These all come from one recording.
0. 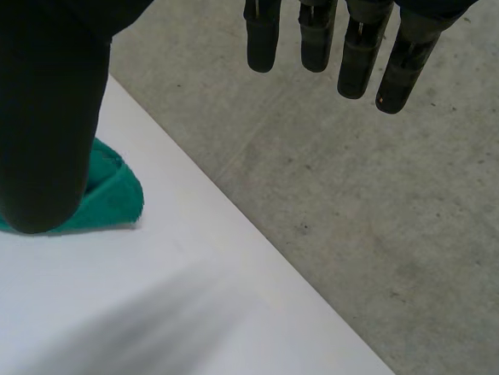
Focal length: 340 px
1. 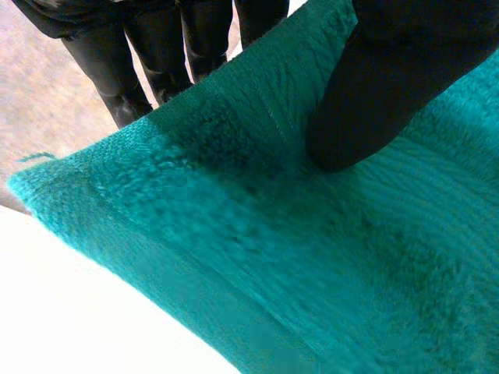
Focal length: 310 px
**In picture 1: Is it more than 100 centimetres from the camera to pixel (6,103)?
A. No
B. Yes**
A

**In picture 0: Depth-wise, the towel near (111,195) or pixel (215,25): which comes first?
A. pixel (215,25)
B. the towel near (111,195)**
B

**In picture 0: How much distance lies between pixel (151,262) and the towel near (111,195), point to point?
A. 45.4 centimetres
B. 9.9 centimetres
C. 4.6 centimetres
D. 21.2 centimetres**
B

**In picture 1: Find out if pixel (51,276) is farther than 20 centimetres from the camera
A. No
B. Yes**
B

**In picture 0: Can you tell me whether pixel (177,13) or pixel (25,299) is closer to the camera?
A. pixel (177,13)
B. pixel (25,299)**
B

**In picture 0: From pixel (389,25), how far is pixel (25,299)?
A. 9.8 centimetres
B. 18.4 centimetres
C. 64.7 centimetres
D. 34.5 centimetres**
C

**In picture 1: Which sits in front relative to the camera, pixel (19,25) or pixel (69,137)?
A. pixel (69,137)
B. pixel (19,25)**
B

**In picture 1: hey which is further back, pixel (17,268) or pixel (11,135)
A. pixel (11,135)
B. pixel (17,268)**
A

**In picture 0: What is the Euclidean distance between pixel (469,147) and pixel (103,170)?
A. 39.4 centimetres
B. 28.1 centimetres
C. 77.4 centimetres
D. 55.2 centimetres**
D

